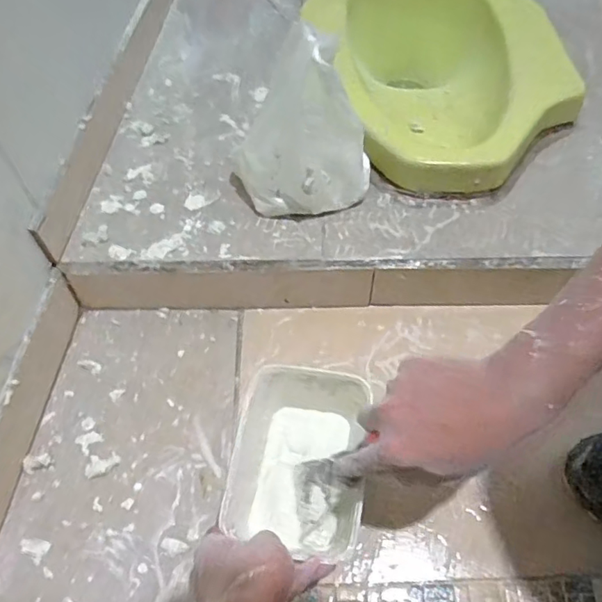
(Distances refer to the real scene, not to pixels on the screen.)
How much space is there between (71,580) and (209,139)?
20.84 inches

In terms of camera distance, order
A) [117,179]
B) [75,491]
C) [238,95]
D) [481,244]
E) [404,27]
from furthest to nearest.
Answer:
1. [404,27]
2. [238,95]
3. [117,179]
4. [481,244]
5. [75,491]

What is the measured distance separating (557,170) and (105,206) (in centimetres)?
55.2

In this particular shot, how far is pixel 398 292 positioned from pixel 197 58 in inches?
18.55

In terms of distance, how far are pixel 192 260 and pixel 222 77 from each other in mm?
332

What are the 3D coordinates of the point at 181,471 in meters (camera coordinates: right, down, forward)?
(-0.122, 0.174, 0.543)

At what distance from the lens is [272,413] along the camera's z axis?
567 mm

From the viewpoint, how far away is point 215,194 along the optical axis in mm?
662

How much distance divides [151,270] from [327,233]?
0.660ft

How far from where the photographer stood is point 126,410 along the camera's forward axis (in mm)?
583

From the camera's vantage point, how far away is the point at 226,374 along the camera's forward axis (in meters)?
0.60

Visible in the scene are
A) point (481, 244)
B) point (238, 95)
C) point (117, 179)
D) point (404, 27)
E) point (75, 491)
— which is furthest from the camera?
point (404, 27)

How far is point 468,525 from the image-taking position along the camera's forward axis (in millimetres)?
513

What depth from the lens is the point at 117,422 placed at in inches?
22.60

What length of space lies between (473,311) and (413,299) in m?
0.07

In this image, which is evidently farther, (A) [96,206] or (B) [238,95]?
(B) [238,95]

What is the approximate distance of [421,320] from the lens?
2.106 ft

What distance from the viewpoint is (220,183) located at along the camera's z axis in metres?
0.67

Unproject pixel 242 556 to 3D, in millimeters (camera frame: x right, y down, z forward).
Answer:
(-40, 174, 358)

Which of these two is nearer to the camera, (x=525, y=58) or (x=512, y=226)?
(x=512, y=226)

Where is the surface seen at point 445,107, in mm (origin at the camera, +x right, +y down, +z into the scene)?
(205, -273, 792)

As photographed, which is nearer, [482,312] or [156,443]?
[156,443]

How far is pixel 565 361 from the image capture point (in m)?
0.35
